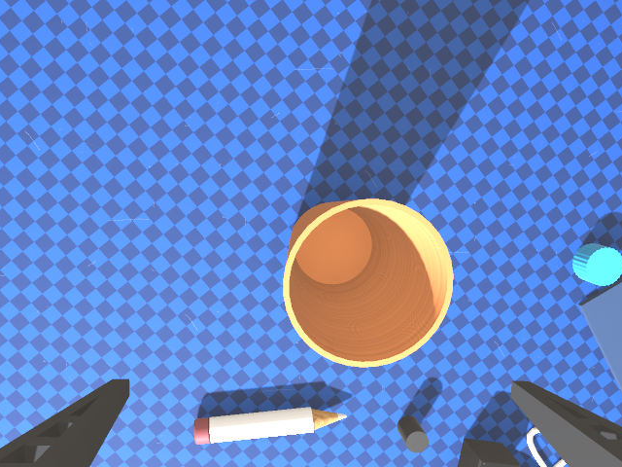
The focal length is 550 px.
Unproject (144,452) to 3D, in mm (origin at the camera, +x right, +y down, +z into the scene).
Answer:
(-122, 160, 397)

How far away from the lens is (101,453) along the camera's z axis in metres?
0.393

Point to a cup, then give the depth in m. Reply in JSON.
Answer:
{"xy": [366, 281], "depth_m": 0.374}

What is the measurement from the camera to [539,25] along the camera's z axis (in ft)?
1.260

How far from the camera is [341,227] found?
1.262 ft

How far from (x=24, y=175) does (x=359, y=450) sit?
12.19 inches

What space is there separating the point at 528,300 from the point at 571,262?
1.66 inches

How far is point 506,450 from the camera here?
418 mm

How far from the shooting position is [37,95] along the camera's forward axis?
1.148ft

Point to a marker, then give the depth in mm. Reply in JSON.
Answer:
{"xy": [261, 424], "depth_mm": 387}

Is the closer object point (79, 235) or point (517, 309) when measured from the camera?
point (79, 235)

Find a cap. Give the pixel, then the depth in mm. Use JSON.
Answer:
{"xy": [412, 434], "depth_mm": 395}

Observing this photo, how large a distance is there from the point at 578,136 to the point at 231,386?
1.005 feet

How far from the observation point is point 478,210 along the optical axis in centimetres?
39.9

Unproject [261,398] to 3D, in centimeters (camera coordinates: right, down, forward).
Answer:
(-3.6, 12.1, 40.2)

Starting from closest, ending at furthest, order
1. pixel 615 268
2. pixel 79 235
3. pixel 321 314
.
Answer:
pixel 321 314 < pixel 79 235 < pixel 615 268

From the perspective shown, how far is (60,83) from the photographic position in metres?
0.350

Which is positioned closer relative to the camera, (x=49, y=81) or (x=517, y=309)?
(x=49, y=81)

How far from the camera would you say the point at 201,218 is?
1.232 ft

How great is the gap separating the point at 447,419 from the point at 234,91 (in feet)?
0.944
